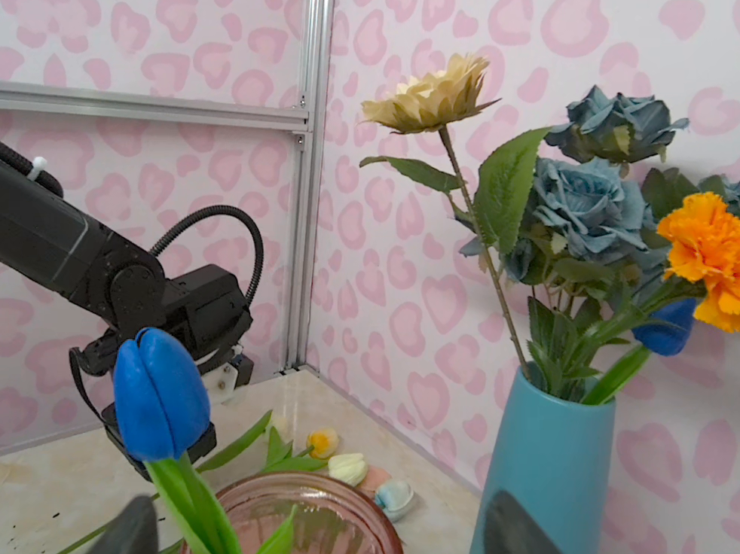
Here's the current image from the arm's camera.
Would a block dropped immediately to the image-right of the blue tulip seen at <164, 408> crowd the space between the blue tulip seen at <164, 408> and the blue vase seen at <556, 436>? Yes
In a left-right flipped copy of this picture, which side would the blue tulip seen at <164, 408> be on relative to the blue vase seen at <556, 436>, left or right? Right
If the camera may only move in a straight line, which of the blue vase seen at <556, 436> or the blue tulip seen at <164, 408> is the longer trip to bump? The blue vase
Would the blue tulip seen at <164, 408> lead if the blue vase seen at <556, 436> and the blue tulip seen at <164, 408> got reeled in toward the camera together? Yes
